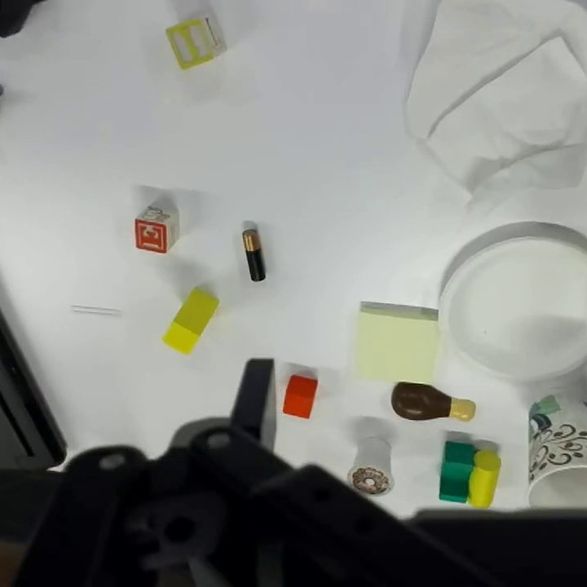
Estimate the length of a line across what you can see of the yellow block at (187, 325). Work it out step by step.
True size ≈ 6.4 cm
Endpoints: (174, 348), (207, 293)
Apparent size = √((207 - 174)² + (348 - 293)²) = 64 px
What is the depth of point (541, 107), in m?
0.442
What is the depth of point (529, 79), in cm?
43.2
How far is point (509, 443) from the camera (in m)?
0.629
